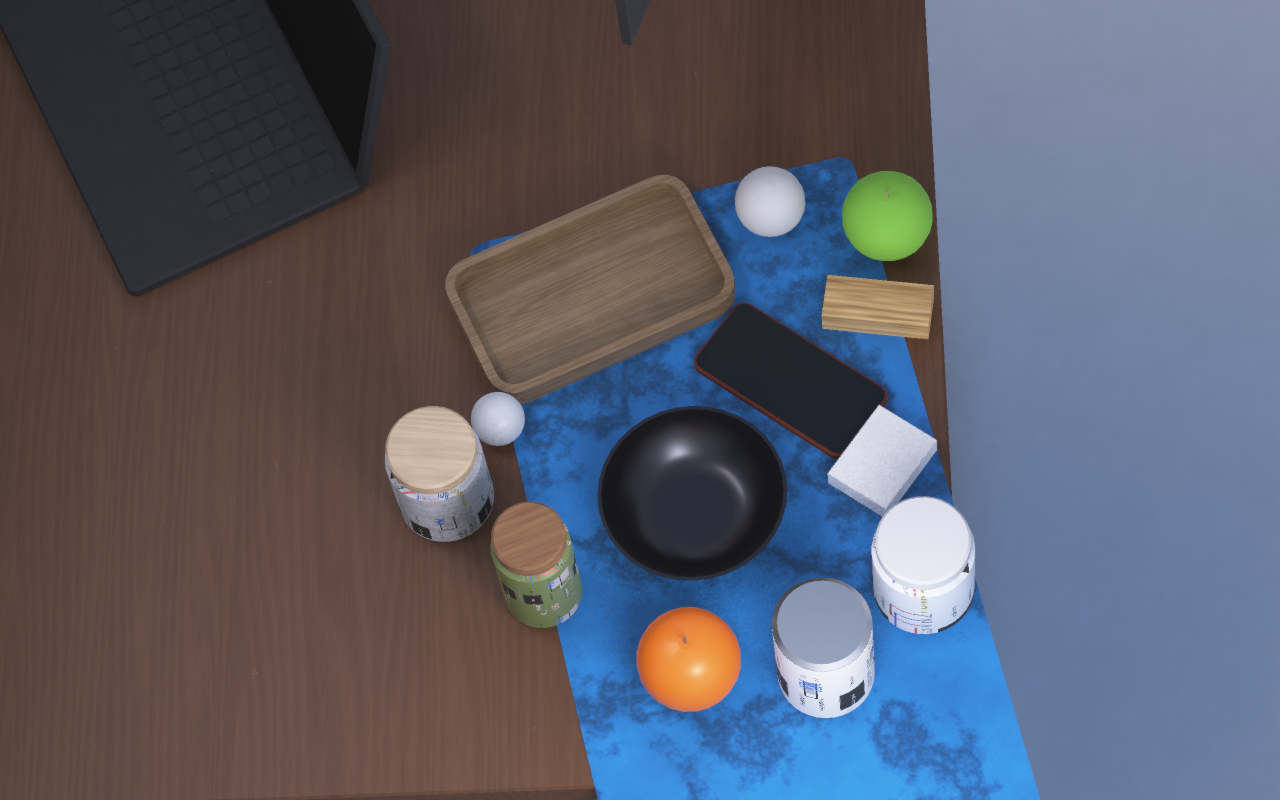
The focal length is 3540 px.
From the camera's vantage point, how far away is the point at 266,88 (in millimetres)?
2945

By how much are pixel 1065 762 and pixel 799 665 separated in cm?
90.1

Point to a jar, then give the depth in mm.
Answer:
[536,564], 2628 mm

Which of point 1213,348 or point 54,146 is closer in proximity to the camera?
point 54,146

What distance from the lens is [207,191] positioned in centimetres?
290.8

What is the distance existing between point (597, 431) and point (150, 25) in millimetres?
539

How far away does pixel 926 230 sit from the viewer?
2810 millimetres

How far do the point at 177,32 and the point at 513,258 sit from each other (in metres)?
0.362

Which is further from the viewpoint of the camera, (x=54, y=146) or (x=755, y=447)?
(x=54, y=146)

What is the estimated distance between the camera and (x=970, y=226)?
3.682 metres

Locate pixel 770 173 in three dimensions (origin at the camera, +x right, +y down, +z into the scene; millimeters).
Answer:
(104, -181, 2827)

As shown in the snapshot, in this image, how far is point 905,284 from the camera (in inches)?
110.65

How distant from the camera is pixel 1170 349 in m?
3.605

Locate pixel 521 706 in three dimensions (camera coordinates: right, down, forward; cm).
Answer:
(-9.1, 23.5, 271.1)

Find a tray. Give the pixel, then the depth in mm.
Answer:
[590,288], 2853 mm

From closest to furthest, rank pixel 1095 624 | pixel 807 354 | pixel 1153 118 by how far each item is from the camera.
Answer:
pixel 807 354, pixel 1095 624, pixel 1153 118

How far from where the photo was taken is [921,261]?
2.845 meters

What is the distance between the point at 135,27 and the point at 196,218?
7.63 inches

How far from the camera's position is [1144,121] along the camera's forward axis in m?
3.718
